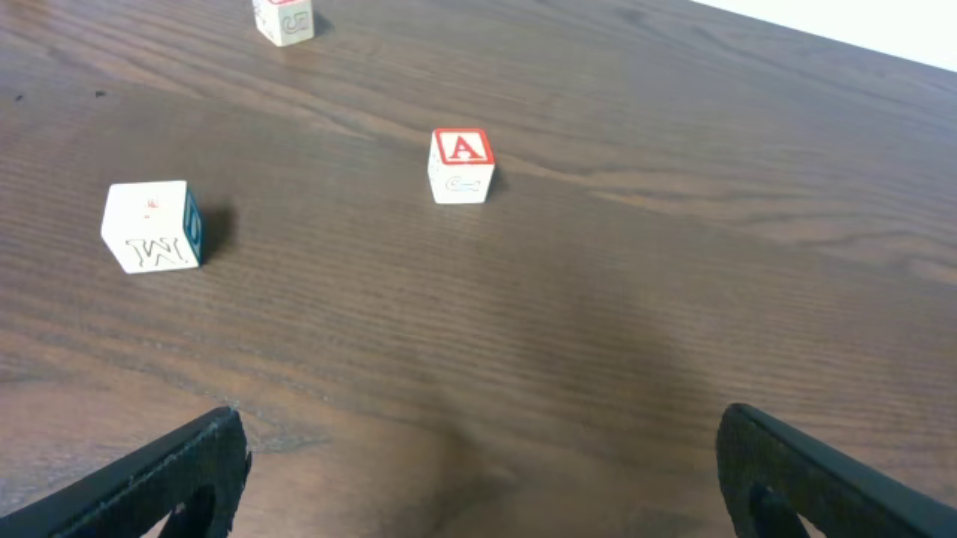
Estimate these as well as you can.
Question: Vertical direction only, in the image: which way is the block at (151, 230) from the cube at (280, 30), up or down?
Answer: down

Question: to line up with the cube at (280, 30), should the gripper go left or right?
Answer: left

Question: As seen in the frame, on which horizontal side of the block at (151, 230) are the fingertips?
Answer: right

